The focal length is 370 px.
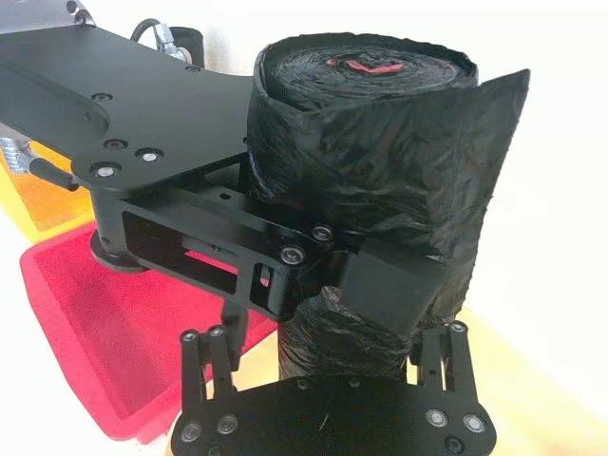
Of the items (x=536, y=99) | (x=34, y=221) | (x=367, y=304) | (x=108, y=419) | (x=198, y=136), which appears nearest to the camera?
(x=367, y=304)

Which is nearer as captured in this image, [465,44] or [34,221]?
[465,44]

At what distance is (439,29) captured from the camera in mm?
222

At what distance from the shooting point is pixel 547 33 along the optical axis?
18.1 centimetres

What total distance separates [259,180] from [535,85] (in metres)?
0.178

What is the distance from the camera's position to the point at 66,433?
0.283 m

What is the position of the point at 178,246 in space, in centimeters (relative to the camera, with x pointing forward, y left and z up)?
(9.7, 3.3, -0.5)

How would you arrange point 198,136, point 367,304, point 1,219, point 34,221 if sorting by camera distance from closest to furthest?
point 367,304 → point 198,136 → point 34,221 → point 1,219

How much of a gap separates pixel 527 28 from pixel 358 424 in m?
0.203

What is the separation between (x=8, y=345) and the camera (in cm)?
31.6

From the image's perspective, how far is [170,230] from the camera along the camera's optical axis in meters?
0.095

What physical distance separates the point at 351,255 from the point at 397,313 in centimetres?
1.6

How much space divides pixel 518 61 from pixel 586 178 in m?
0.072

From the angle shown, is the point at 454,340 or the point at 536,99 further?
the point at 536,99

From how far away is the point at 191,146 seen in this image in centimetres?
10.1

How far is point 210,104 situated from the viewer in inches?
4.77

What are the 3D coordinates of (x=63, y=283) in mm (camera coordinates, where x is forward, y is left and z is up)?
(325, 213, -49)

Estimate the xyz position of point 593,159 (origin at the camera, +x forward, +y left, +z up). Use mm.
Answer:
(188, -147, 35)

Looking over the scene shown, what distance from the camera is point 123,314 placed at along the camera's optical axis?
0.343 metres

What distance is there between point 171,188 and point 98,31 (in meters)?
0.103

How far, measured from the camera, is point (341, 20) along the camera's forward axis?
0.277 metres

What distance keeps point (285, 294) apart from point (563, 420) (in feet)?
0.951

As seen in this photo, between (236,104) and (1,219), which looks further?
(1,219)
